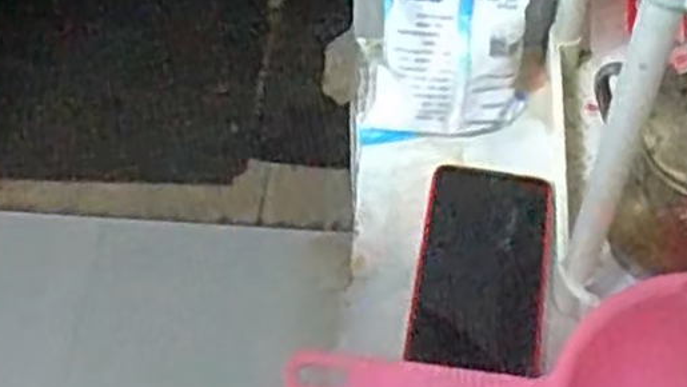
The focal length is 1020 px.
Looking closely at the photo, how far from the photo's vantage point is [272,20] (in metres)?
1.775

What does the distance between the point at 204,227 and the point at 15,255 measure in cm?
26.5

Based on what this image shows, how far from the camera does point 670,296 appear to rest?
519 millimetres

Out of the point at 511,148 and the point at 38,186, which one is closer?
the point at 511,148

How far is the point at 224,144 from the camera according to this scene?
5.516 ft

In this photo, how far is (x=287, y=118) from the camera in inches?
65.26

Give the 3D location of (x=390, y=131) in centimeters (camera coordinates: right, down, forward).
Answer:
(3.1, -4.1, 66.9)

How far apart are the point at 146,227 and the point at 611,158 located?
3.612 feet

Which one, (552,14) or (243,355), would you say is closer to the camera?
(552,14)

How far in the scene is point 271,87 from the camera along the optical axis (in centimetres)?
165.0

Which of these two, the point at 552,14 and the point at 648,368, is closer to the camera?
the point at 648,368

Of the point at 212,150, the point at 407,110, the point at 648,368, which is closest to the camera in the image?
the point at 648,368

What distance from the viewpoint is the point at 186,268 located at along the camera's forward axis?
1.489 m

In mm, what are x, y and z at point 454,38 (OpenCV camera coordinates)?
(69, -97, 628)

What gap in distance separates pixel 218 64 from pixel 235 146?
0.150 meters

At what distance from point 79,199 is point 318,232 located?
13.57 inches

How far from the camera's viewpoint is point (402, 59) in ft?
2.070

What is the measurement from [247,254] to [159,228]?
0.430ft

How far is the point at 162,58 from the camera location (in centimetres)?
171.7

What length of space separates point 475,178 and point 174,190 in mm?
940

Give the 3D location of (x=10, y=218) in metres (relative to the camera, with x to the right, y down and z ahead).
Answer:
(-0.469, 0.033, 1.490)

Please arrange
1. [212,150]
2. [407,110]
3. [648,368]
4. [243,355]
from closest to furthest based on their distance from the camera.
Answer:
[648,368], [407,110], [243,355], [212,150]

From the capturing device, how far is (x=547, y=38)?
0.665 meters
